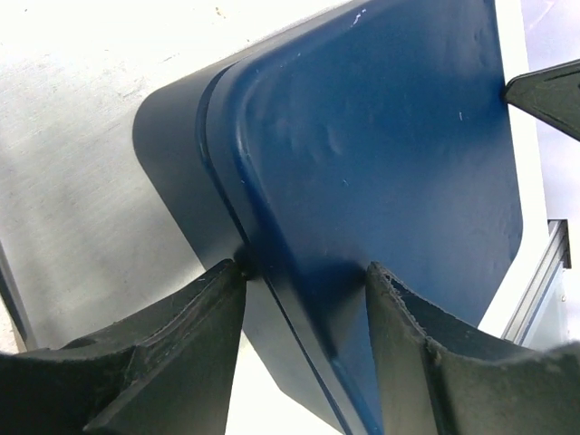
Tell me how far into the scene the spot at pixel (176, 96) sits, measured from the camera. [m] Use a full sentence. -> The distance between the camera and the spot at pixel (176, 96) comes out to 0.131 m.
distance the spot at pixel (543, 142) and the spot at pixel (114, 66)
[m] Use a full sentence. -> The vector from the spot at pixel (543, 142) to the spot at pixel (114, 66) has a length of 0.499 m.
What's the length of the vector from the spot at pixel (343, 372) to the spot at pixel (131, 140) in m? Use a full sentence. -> The straight-line distance between the spot at pixel (343, 372) and the spot at pixel (131, 140) is 0.118 m.
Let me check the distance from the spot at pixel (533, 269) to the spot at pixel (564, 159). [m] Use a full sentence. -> Measured in 3D, the distance from the spot at pixel (533, 269) to the spot at pixel (564, 159) is 0.144 m.
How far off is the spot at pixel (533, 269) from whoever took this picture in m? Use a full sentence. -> The spot at pixel (533, 269) has a depth from the camera of 0.476 m.
